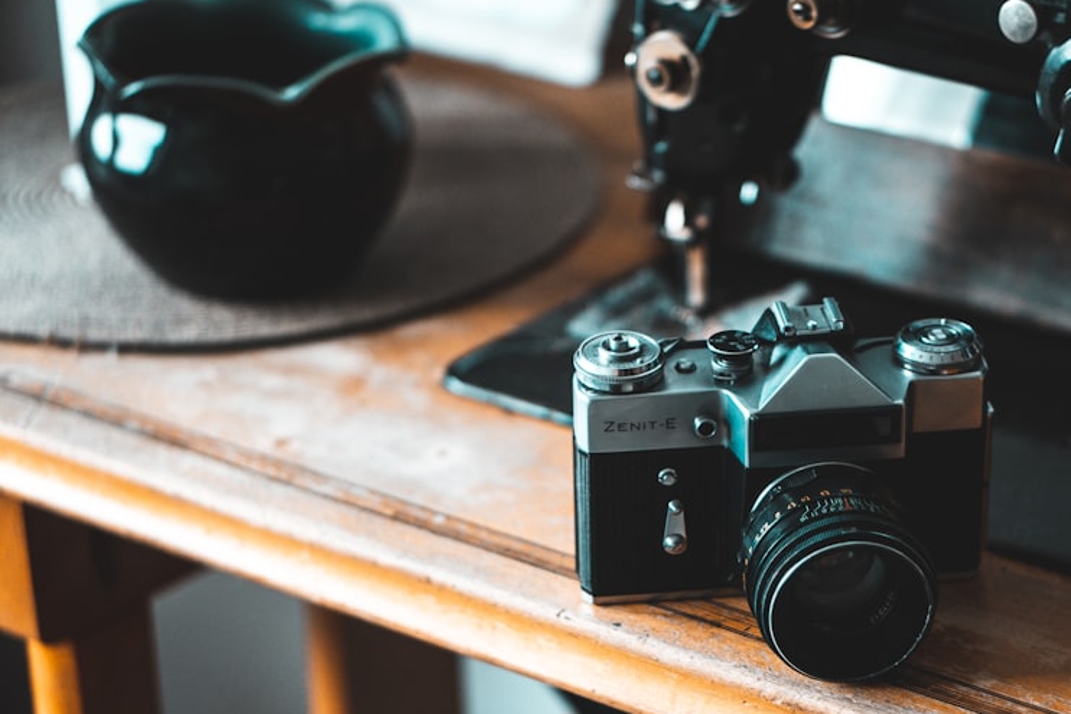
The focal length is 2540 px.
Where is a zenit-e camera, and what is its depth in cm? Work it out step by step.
Location: (787, 478)
Endpoints: (576, 455), (986, 498)
Size in pixels = sqrt((986 - 576)**2 + (498 - 455)**2) = 412 px
Real size ~ 13.2 cm
Distance from the camera = focal length * real size / size in pixels = 2540 * 13.2 / 412 = 81.4 cm
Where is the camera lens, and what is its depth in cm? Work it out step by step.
Location: (835, 573)
Endpoints: (794, 472), (878, 674)
Size in pixels = sqrt((878 - 794)**2 + (674 - 472)**2) = 219 px
Real size ~ 6.9 cm
Distance from the camera = focal length * real size / size in pixels = 2540 * 6.9 / 219 = 80.0 cm
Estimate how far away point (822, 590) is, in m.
0.82
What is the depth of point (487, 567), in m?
0.87
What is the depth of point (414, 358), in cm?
101.0
